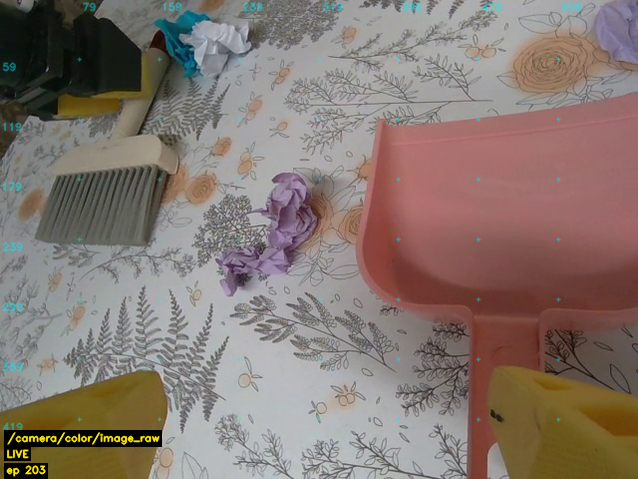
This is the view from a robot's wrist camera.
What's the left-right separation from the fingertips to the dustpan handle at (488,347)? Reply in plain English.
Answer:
The lateral move that lines the hand up with the dustpan handle at (488,347) is 6.6cm to the right.
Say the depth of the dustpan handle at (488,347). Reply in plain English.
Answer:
Measured from the camera, the dustpan handle at (488,347) is 15.5cm away.
